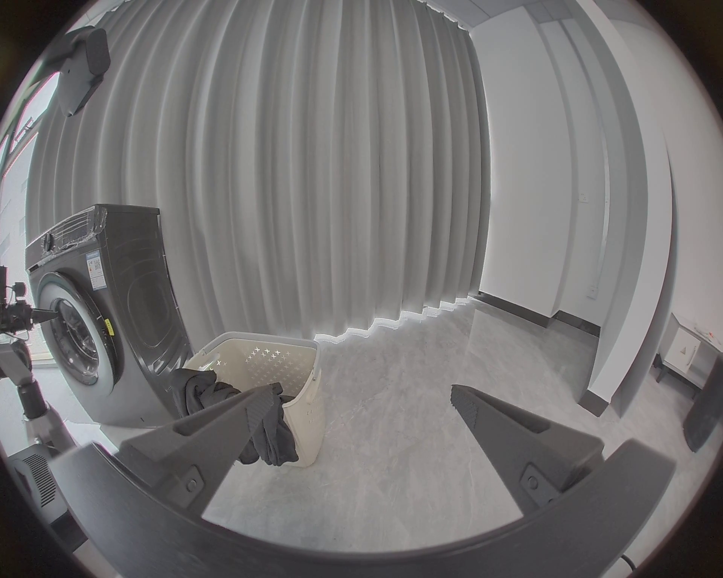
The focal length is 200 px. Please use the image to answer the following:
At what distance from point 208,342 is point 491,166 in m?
2.446

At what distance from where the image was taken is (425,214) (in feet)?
3.914

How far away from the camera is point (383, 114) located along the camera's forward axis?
90.8cm

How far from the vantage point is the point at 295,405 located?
1.174 ft

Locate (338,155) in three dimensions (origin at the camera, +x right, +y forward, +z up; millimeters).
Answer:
(-115, 859, 667)

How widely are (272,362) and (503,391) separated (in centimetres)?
98.2

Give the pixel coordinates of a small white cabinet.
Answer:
(689, 349)

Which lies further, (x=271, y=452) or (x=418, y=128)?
(x=418, y=128)

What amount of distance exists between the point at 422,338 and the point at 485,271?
1031 millimetres

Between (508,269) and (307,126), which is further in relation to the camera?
(508,269)

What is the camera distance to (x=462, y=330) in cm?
125.4

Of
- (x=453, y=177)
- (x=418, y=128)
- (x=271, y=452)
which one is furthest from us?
(x=453, y=177)

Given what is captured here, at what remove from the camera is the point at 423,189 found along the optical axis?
3.741 ft

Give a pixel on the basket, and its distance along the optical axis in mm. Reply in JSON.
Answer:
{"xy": [260, 368], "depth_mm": 629}

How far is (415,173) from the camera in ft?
3.598

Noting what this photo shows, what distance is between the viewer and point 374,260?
3.660 ft

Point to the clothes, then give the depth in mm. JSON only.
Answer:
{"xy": [263, 433], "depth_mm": 317}

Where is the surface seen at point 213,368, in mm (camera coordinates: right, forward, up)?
(-474, 509, -254)

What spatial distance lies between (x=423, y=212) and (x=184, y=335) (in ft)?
4.984

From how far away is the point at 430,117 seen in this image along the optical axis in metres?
0.965
